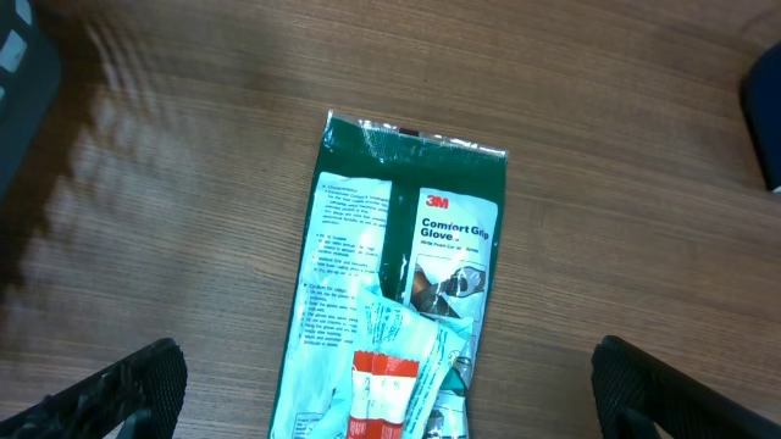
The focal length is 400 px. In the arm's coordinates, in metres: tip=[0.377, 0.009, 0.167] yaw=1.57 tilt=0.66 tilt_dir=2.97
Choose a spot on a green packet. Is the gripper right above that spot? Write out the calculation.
Green packet: pixel (403, 227)
Going straight down, the gripper lands at: (361, 321)
Gap right in the picture ≈ 0.027 m
Gap up in the picture ≈ 0.063 m
Picture right, in the arm's axes = (cos(yaw), sin(yaw)) = (cos(1.57), sin(1.57)) = (0.001, 1.000)
Picture up, in the arm's axes = (-sin(yaw), cos(yaw)) = (-1.000, 0.001)
Move = gap right × picture right + gap up × picture up = 0.027 × (0.001, 1.000) + 0.063 × (-1.000, 0.001) = (-0.063, 0.027) m
Goal = tip + move = (0.377, 0.009) + (-0.063, 0.027) = (0.314, 0.036) m
Length of the move = √((-0.063)² + 0.027²) = 0.069 m
Lined up (within 0.02 m)? 0.069 ≥ 0.02, so no
